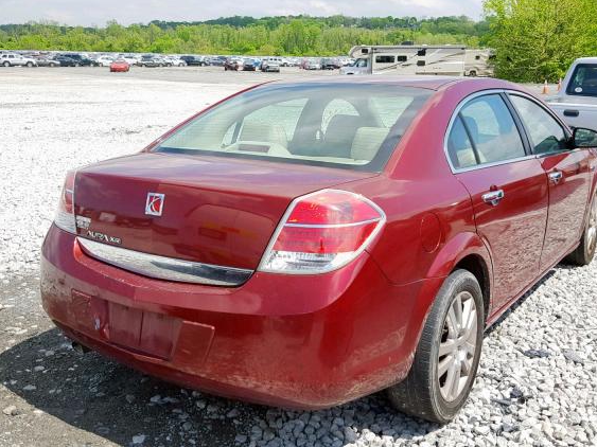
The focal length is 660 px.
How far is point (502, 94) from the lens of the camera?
421 centimetres

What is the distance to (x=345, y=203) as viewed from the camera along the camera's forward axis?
102 inches

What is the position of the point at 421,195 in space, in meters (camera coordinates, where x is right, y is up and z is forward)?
(0.55, 0.12, 2.92)

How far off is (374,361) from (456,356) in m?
0.74

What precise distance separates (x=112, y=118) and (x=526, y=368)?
1856 cm

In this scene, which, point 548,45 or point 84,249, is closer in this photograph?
point 84,249

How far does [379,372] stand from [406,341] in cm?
20

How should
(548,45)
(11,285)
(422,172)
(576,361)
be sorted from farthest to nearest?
(548,45), (11,285), (576,361), (422,172)

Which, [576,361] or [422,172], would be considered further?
[576,361]

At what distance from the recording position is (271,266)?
253 centimetres

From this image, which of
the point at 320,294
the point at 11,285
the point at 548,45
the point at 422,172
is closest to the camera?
the point at 320,294

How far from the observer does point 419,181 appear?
298cm

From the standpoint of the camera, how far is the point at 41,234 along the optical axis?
6.60 metres

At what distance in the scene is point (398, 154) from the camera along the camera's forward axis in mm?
3016

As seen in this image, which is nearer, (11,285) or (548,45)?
(11,285)

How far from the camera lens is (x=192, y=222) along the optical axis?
8.78 feet

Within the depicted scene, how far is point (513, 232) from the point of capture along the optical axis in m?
3.76

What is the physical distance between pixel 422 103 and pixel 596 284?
2.87 m

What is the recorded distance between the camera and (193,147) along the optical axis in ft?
11.6

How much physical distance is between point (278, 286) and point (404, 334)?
650 mm

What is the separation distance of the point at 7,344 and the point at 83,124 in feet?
49.9

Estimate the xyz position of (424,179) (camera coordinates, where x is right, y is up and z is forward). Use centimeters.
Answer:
(58, 20, 302)

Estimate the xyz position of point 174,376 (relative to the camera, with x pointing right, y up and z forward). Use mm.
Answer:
(-522, -645, 2775)
